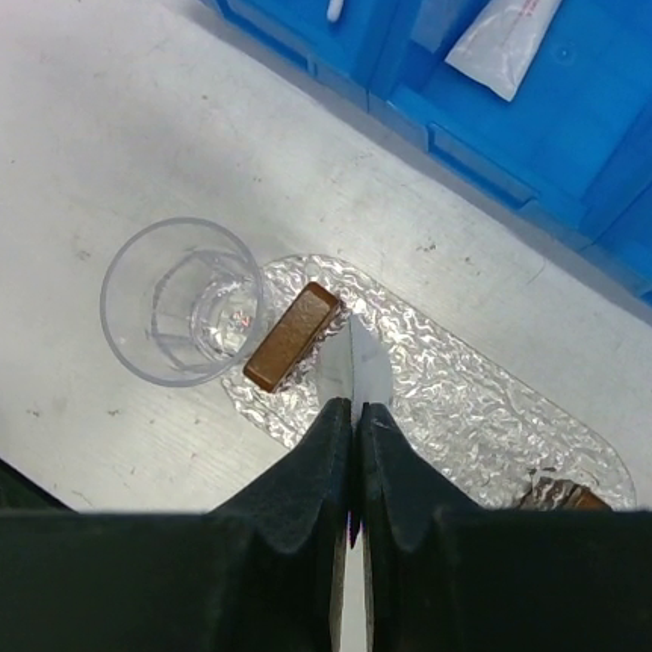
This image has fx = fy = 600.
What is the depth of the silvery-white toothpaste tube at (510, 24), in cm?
37.5
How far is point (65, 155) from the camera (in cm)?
39.1
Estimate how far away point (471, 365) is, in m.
0.38
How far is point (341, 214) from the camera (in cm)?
38.4
